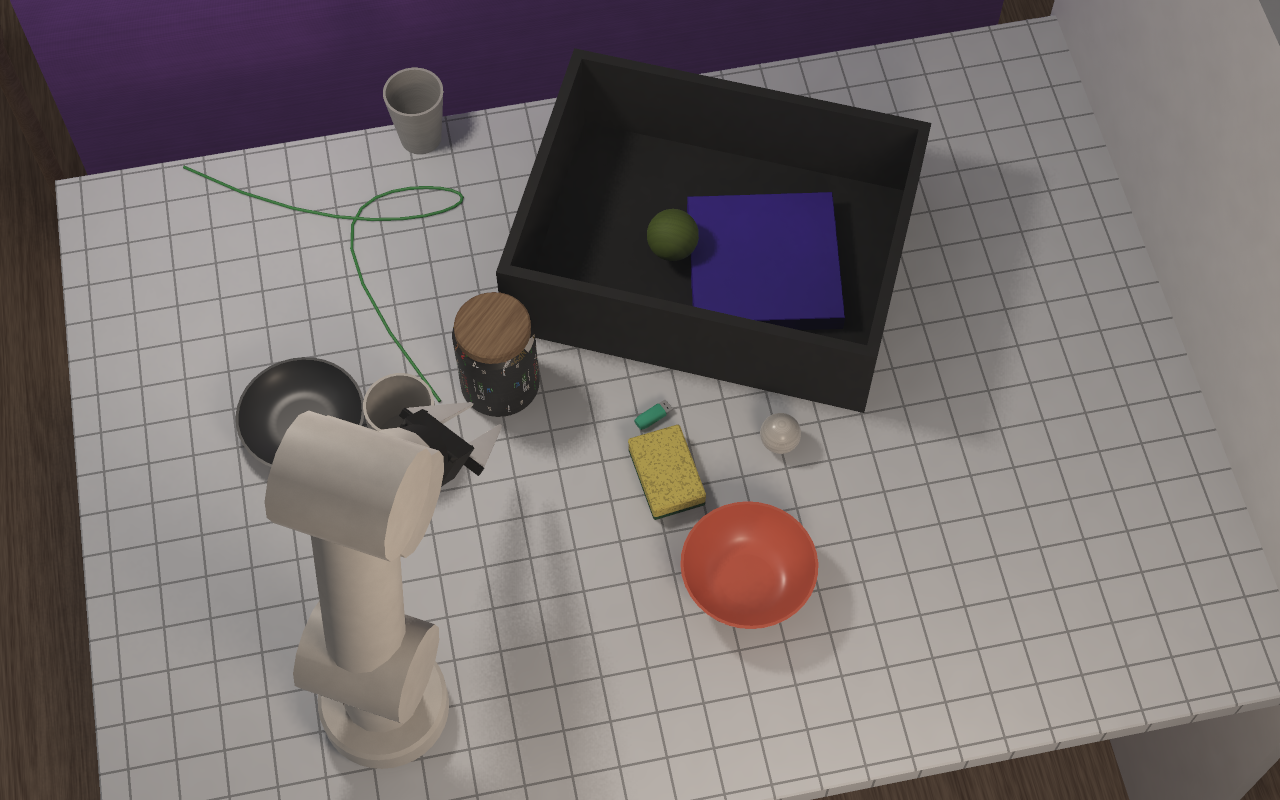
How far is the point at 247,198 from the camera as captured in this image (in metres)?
2.17

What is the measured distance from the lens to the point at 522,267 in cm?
205.5

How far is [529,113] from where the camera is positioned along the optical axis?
2228mm

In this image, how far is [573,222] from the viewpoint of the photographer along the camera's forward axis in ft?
7.06

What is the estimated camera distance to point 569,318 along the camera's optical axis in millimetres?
2030

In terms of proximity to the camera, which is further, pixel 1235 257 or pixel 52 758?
pixel 52 758

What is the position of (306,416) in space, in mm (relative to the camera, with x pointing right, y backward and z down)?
(-267, -1539, 13)

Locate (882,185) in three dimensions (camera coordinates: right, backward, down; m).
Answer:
(0.274, -2.175, -0.243)

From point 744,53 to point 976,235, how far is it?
523mm

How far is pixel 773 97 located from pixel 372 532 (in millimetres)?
809

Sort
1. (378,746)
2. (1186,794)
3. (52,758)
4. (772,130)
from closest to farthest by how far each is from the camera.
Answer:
(378,746), (772,130), (1186,794), (52,758)

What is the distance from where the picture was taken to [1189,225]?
200.6cm

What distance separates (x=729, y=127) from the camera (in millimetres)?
2154

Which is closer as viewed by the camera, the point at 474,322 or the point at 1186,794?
the point at 474,322

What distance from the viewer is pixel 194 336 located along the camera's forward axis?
2.09m

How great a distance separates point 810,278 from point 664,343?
0.613ft

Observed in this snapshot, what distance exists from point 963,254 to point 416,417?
69.4 centimetres
